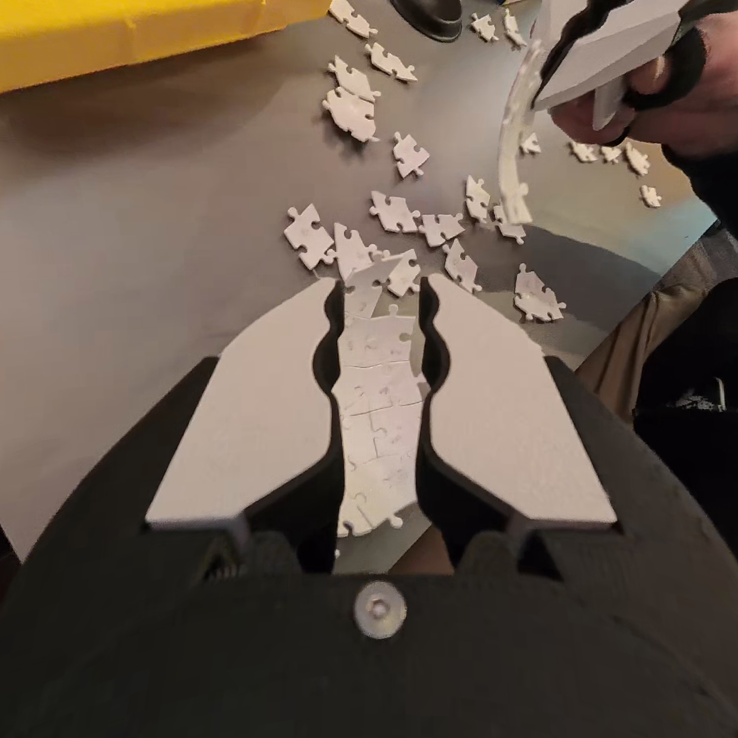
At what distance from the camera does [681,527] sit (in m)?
0.063

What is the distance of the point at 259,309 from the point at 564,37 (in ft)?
0.621

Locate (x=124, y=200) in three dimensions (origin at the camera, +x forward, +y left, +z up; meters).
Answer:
(0.200, 0.118, 0.084)

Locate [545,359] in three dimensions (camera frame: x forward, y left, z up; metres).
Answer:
(0.092, -0.039, 0.003)

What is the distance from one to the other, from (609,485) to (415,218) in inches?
10.01

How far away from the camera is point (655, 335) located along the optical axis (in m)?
0.427

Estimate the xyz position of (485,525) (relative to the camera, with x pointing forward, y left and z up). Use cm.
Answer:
(6.9, -1.8, -2.3)

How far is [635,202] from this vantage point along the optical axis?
0.457 meters

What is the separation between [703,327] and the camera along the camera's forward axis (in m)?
0.356

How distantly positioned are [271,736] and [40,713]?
0.023 m

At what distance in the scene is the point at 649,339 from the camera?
42.4 centimetres

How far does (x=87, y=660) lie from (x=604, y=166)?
558 mm

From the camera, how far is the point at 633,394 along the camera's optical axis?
0.397 metres

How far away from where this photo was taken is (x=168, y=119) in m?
0.217

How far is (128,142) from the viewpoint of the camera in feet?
0.673

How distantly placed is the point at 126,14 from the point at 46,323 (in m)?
0.134

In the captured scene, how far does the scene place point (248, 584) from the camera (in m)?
0.056

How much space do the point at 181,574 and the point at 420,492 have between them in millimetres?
39
